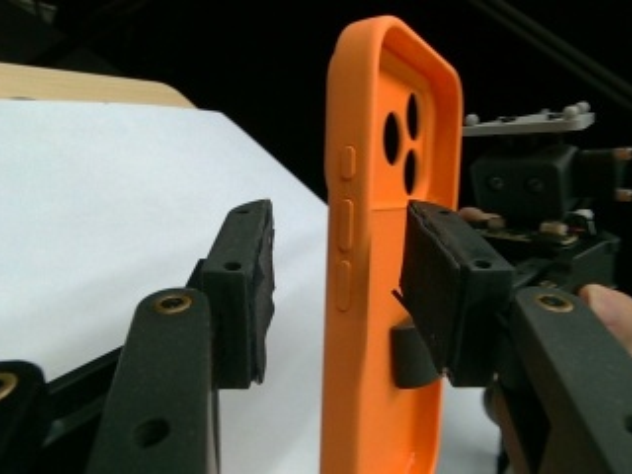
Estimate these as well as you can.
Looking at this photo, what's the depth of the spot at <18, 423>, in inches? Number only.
1.9
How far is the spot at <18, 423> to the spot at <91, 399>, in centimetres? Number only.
1.6
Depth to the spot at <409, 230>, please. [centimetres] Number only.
10.1
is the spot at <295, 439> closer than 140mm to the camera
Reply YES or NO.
NO.
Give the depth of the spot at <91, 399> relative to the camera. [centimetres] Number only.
6.4
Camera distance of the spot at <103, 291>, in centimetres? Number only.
26.7
